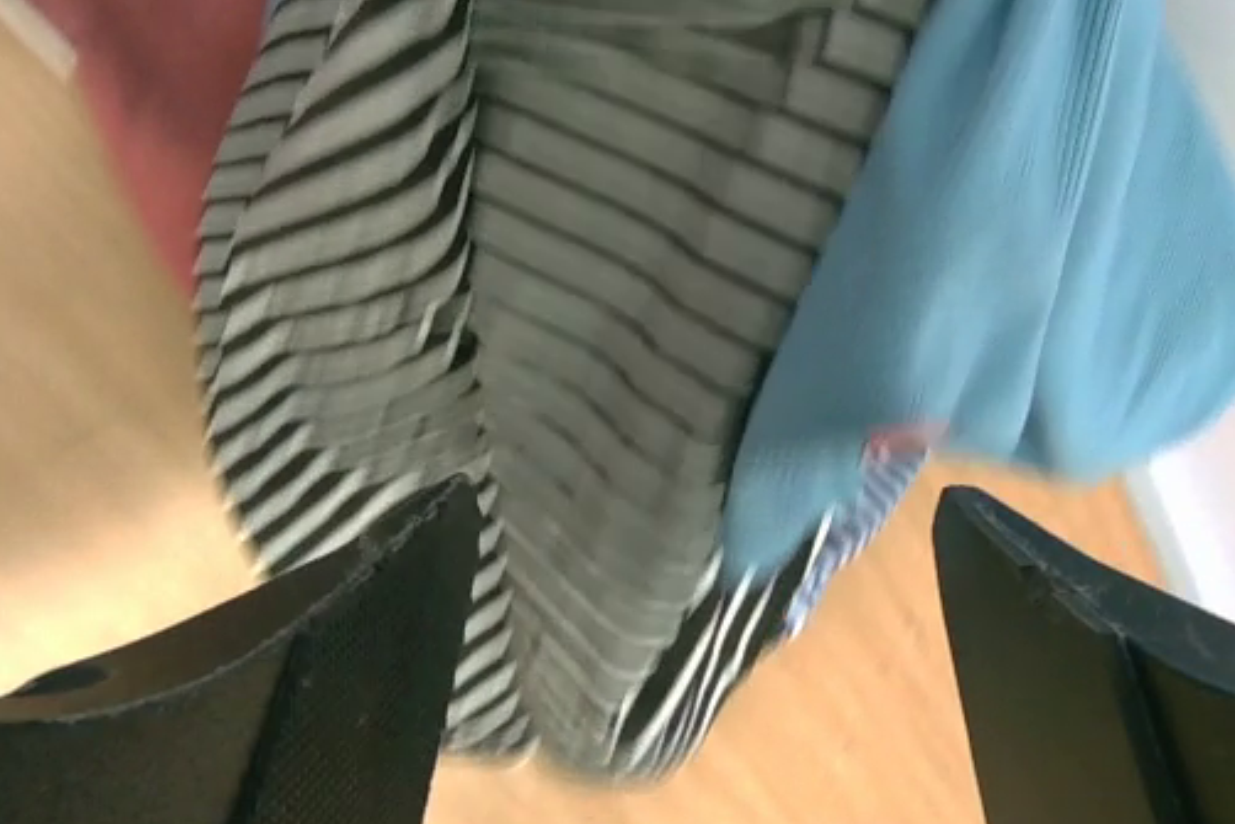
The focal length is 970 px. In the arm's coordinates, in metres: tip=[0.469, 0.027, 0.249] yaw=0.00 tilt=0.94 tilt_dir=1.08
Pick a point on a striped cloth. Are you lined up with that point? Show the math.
Striped cloth: at (429, 286)
Going straight down, the gripper lands at: (543, 453)
Error right in the picture ≈ -0.017 m
Error up in the picture ≈ 0.036 m
Picture right, in the arm's axes = (cos(yaw), sin(yaw)) = (cos(0.00), sin(0.00)) = (1.000, 0.000)
Picture up, in the arm's axes = (-sin(yaw), cos(yaw)) = (0.000, 1.000)
Move = error right × picture right + error up × picture up = -0.017 × (1.000, 0.000) + 0.036 × (0.000, 1.000) = (-0.017, 0.036) m
Goal = tip + move = (0.469, 0.027) + (-0.017, 0.036) = (0.452, 0.063) m
Length of the move = √((-0.017)² + 0.036²) = 0.040 m
Lined up (within 0.02 m)? 0.040 ≥ 0.02, so no
